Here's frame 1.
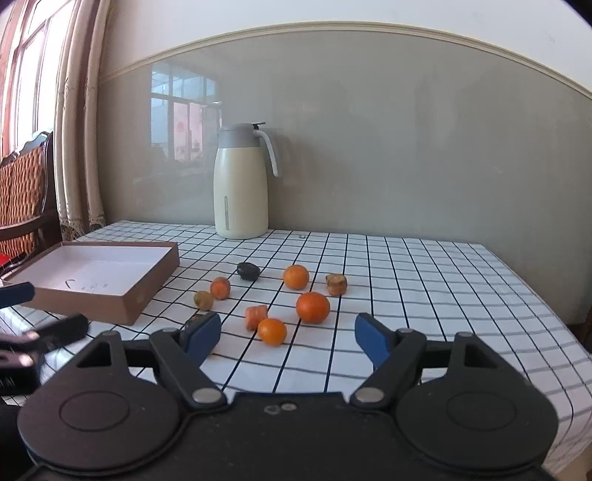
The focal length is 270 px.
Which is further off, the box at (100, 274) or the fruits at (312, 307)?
the box
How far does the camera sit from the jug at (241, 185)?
about 601mm
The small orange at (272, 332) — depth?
about 292mm
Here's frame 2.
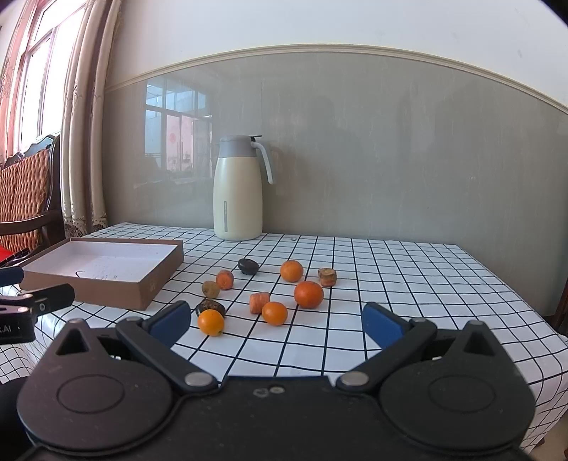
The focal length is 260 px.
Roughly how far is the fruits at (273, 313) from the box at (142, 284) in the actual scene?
about 191mm
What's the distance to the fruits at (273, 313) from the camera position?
about 324mm
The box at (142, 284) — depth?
about 340mm
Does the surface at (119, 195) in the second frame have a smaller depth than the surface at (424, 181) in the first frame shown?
no
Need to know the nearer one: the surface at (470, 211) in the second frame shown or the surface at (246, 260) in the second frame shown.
the surface at (246, 260) in the second frame shown
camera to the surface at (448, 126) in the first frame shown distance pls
about 550mm
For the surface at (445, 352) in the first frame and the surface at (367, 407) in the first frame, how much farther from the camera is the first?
about 26mm
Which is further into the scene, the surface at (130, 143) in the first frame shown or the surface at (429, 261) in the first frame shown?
the surface at (130, 143) in the first frame shown
